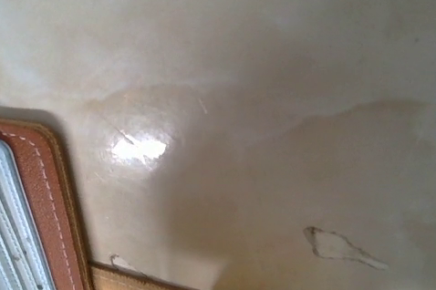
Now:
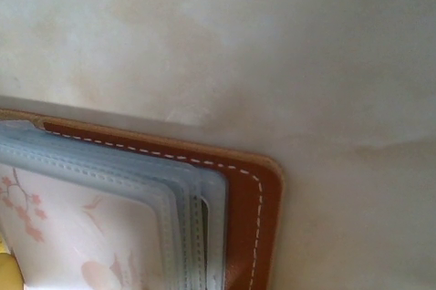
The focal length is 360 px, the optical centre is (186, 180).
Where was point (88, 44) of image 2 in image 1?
out of view
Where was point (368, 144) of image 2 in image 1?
[93, 97]
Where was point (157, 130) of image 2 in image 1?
out of view
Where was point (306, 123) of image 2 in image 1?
[45, 83]
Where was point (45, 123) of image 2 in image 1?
out of view
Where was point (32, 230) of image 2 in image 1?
out of view
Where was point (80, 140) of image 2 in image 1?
out of view
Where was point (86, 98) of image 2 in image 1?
out of view
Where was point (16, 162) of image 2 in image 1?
out of view
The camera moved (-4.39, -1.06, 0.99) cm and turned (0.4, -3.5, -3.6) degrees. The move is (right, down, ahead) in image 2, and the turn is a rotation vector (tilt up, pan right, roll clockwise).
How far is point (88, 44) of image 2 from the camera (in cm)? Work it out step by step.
Match in image 1: out of view, so can't triangulate
Depth by eye ≈ 7.4 cm
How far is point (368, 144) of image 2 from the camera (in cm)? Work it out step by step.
Match in image 1: (93, 97)
Lens distortion: small
Without the rotation = (93, 97) rotated by (-0.4, 3.5, 3.6) degrees = (121, 96)
Shift in x = 121 - 368 = -247 px
Pixels from centre = 121 - 186 = -65 px
Depth = (focal length × move right - pixels from centre × move ahead) / shift = (360 × (-4.39) - (-65) × 0.99) / (-247) = (-1580.4 - (-64.35)) / (-247) = -1516.05 / (-247) = 6.1 cm
